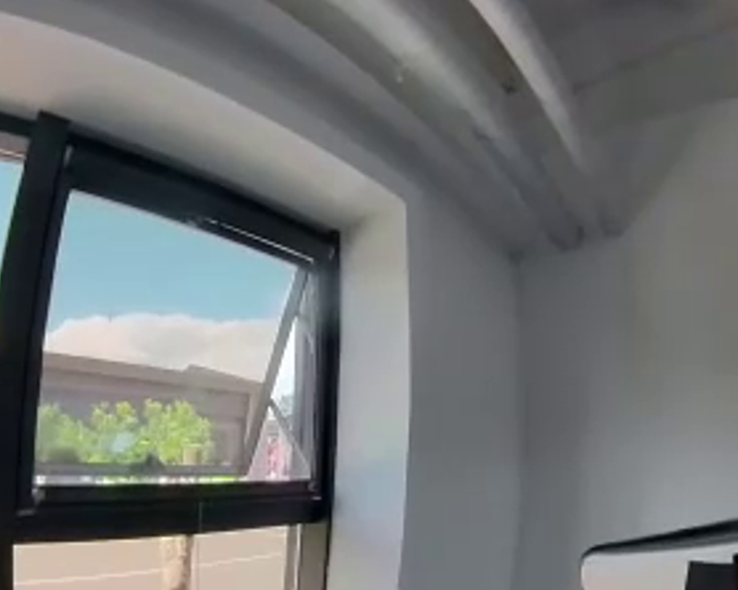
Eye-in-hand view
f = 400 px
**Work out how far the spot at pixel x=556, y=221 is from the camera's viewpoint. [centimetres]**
The spot at pixel x=556, y=221 sits about 181.5 centimetres away.

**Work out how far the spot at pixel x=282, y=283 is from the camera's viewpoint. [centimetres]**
The spot at pixel x=282, y=283 sits about 130.1 centimetres away.

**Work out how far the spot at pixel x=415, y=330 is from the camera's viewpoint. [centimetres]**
The spot at pixel x=415, y=330 sits about 116.1 centimetres away.

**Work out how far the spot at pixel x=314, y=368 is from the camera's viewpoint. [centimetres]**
The spot at pixel x=314, y=368 sits about 123.9 centimetres away.

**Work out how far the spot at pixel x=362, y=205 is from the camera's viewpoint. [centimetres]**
The spot at pixel x=362, y=205 sits about 128.4 centimetres away.

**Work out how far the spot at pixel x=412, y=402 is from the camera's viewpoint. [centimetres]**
The spot at pixel x=412, y=402 sits about 107.6 centimetres away.

